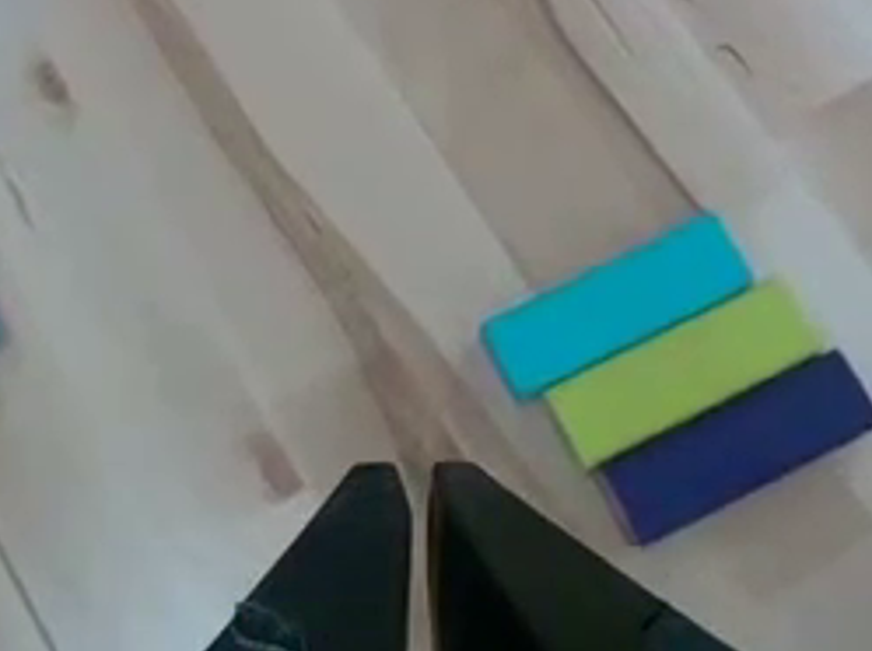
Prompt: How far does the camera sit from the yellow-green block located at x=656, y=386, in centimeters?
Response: I'd estimate 31.9 cm.

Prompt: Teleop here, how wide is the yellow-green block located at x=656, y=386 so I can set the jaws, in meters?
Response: I'd estimate 0.025 m.

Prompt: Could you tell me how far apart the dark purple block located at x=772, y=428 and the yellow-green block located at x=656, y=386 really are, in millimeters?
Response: Just about 33 mm.

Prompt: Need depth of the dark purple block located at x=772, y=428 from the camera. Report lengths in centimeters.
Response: I'd estimate 31.4 cm.

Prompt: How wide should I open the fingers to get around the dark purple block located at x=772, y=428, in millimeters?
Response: roughly 24 mm

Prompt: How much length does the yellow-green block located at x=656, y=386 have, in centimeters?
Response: Around 7.6 cm long.

